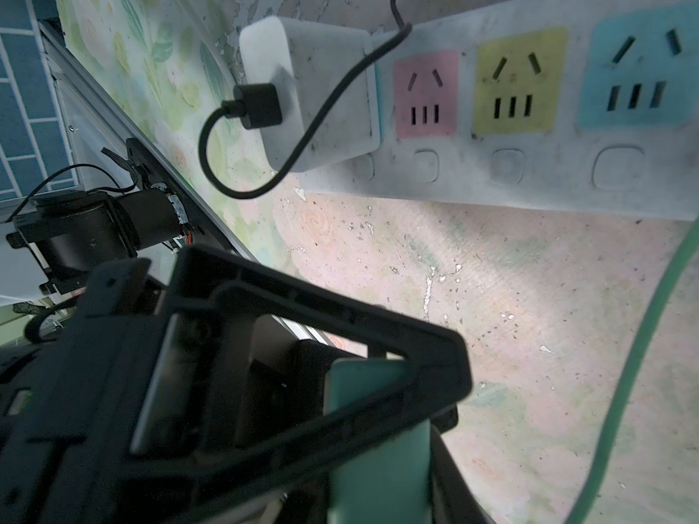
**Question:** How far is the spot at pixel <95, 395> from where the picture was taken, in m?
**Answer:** The spot at pixel <95, 395> sits about 0.074 metres away.

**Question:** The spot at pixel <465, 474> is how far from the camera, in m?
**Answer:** It's 0.288 metres away.

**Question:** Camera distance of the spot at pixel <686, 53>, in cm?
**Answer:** Close to 9.2 centimetres.

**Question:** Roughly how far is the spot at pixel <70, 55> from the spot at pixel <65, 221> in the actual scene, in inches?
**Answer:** About 11.1 inches, straight-line.

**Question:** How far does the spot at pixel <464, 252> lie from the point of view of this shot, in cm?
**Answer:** 19.7 centimetres from the camera.

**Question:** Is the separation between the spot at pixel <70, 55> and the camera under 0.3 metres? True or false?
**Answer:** false

